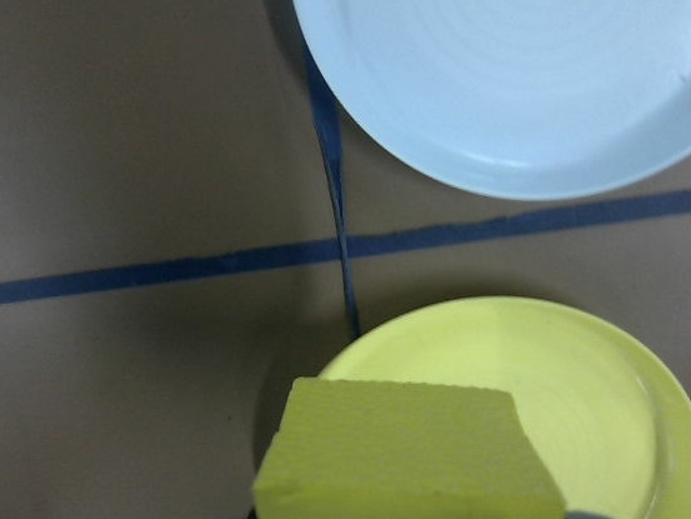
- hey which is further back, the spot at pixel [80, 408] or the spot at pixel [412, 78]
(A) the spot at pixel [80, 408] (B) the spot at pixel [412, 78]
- A
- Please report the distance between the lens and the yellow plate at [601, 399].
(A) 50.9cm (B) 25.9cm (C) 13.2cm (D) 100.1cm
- B
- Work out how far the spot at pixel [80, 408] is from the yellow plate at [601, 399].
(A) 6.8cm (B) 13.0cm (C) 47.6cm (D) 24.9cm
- D
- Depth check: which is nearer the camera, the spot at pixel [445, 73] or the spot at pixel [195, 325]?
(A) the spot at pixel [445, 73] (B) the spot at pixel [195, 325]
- A
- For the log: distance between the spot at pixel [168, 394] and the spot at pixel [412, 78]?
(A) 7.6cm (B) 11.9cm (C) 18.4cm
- C
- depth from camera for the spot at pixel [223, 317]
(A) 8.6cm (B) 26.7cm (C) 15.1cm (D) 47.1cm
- B
